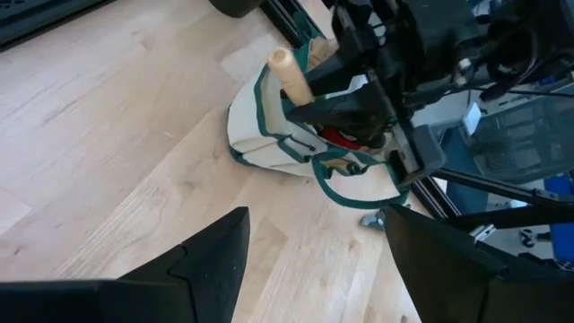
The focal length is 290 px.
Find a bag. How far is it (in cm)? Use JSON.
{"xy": [275, 144], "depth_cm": 31.3}
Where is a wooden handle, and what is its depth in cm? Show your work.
Location: (282, 62)
Endpoints: (282, 82), (301, 71)
Size in pixels = √((301 - 282)² + (82 - 71)²) = 22 px
Physical size ≈ 1.8 cm
Depth = focal length · physical size / size in pixels = 290 · 1.8 / 22 = 23.7 cm
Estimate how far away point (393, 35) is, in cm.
22.6
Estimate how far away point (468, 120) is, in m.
1.554
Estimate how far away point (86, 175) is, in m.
0.266
